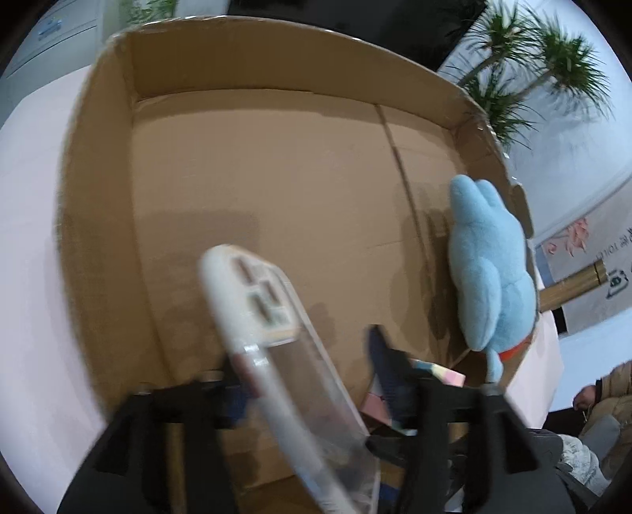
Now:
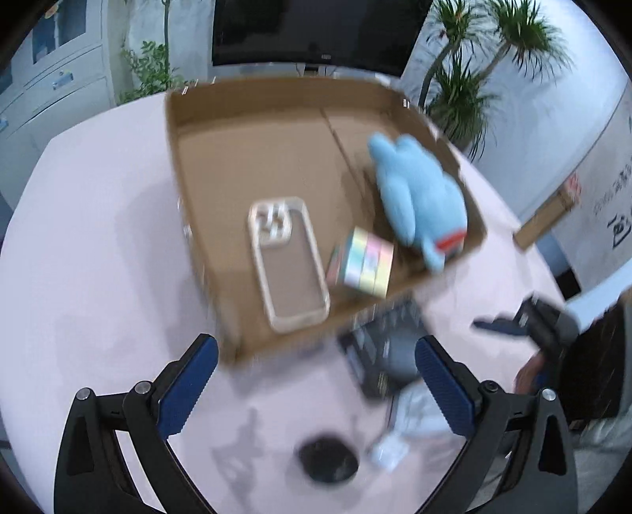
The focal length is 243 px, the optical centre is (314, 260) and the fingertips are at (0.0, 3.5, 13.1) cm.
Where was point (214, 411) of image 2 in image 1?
out of view
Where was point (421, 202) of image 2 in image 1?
[507, 299]
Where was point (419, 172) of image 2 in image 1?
[512, 251]
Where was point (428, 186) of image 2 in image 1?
[517, 273]
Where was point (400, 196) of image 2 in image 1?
[490, 288]
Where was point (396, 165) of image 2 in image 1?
[489, 233]
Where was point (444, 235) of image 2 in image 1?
[516, 343]
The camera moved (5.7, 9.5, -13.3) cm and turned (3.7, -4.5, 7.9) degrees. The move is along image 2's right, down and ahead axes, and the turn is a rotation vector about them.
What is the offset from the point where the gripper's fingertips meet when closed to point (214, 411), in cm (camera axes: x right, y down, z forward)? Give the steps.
In image 1: out of view, so can't triangulate
Depth ≈ 20.4 cm
Right of the camera ≈ -10.5 cm
Down from the camera ≈ 15.8 cm
From the fingertips = (right, down, depth) − fingertips = (-10.5, 15.8, 20.4) − (0.0, 3.5, 13.1) = (-10.5, 12.3, 7.3) cm
Between the fingers? no
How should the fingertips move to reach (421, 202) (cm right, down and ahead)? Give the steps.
In image 1: (507, 299)
Lens distortion: too large to triangulate
Depth ≈ 28.9 cm
Right of the camera ≈ 13.9 cm
Down from the camera ≈ -7.6 cm
From the fingertips = (right, down, depth) − fingertips = (13.9, -7.6, 28.9) − (0.0, 3.5, 13.1) = (13.9, -11.1, 15.8) cm
Between the fingers? no
